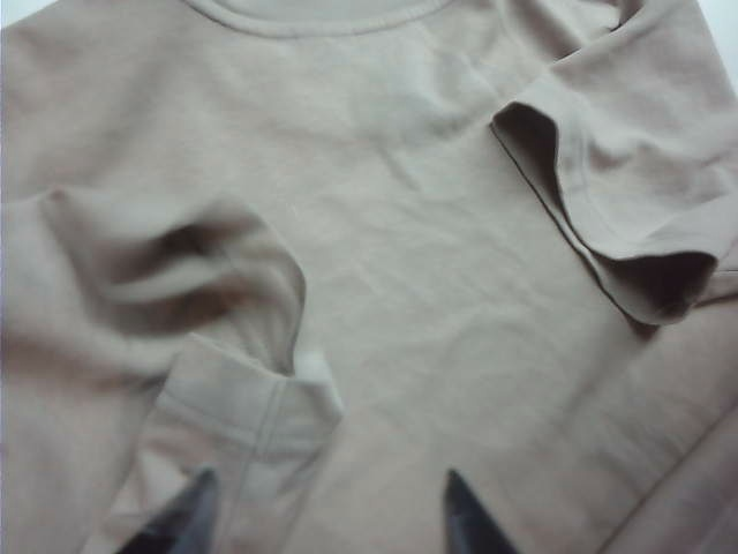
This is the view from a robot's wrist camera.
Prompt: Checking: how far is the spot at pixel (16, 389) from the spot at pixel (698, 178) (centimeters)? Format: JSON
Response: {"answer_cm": 35.3}

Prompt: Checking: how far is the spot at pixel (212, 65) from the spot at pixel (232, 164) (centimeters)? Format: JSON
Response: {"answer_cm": 4.1}

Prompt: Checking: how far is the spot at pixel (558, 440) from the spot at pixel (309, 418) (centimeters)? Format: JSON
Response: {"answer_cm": 12.0}

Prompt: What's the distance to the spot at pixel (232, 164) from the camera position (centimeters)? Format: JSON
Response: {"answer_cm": 20.2}

